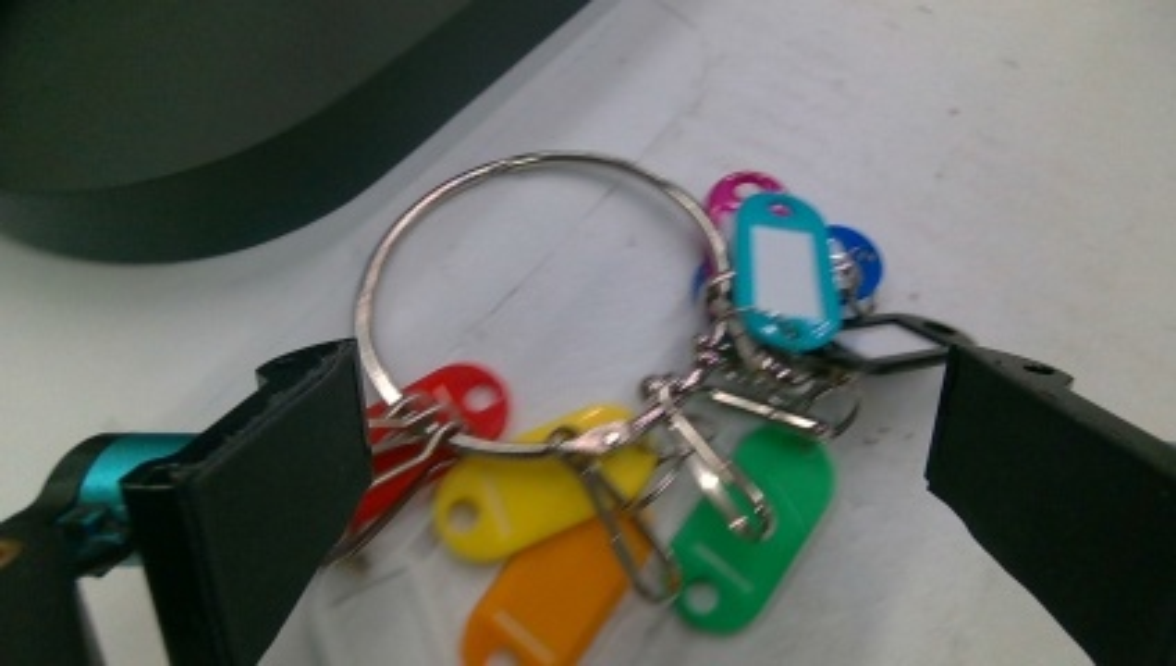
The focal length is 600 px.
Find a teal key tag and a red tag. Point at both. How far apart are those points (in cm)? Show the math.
Teal key tag: pixel (786, 284), depth ≈ 13.0 cm
Red tag: pixel (464, 384), depth ≈ 13.8 cm
Difference across the image ≈ 7.4 cm
Depth difference = 13.8 - 13.0 = 0.8 cm
Total distance = √(difference across the image² + depth difference²) = √(7.4² + 0.8²) = 7.4 cm
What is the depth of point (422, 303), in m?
0.148
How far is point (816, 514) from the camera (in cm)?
12.8
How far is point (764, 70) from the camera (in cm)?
18.5
